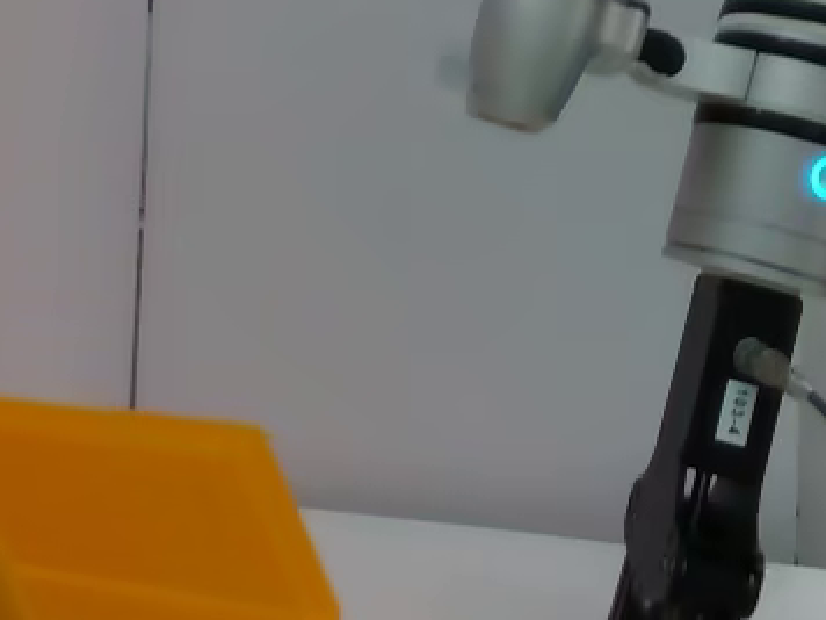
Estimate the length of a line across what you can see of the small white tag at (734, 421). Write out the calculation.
Physical span ≈ 2.4 cm
Edges: (729, 444), (744, 381)
Apparent span = √((744 − 729)² + (444 − 381)²) = 65 px
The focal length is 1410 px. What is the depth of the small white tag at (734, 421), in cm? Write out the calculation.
Depth = focal length × physical span ÷ apparent span = 1410 × 2.4 ÷ 65 = 52.1 cm
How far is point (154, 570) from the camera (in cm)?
50.9
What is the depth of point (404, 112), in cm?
84.3
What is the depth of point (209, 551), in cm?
50.2
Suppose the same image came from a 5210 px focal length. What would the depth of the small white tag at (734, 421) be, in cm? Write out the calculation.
Depth = focal length × physical span ÷ apparent span = 5210 × 2.4 ÷ 65 = 192.4 cm
